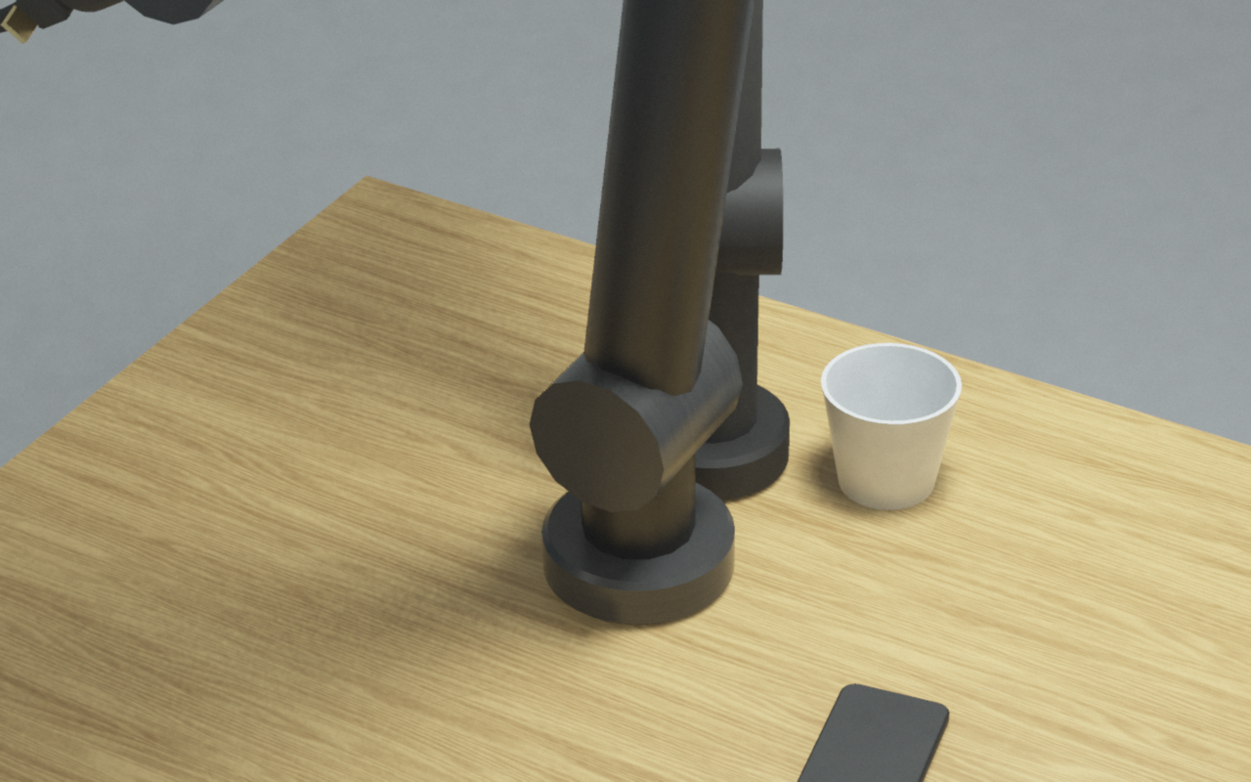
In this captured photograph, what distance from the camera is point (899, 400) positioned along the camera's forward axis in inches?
78.02

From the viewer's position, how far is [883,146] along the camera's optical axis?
3.763 metres

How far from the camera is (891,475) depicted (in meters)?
1.928

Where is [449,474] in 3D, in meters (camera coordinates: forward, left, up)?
(1.990, 0.119, -0.057)

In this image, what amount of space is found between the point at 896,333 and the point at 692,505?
158.0 centimetres

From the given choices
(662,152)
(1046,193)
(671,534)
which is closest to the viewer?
(662,152)

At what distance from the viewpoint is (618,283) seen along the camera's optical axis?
5.697 feet

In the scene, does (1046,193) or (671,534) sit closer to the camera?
(671,534)

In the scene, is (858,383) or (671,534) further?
(858,383)

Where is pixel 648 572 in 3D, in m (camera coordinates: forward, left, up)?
(1.845, -0.014, -0.114)

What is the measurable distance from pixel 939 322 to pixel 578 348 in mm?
1383

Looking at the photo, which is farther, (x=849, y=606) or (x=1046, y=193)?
(x=1046, y=193)

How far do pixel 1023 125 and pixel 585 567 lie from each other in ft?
6.806

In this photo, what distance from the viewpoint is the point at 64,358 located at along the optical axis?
11.138ft

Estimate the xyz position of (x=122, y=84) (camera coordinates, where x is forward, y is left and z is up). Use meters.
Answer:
(3.918, 0.671, 0.409)

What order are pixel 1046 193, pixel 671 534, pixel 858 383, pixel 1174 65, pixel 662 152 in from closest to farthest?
1. pixel 662 152
2. pixel 671 534
3. pixel 858 383
4. pixel 1046 193
5. pixel 1174 65

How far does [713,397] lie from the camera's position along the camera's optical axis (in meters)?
1.818

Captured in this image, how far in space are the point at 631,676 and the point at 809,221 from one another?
1854 mm

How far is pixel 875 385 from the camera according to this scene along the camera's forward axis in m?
1.978

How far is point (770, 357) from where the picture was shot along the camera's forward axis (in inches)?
82.62

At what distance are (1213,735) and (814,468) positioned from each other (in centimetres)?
35.3

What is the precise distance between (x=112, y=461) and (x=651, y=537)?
1.319 feet

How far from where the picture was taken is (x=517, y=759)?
1758mm
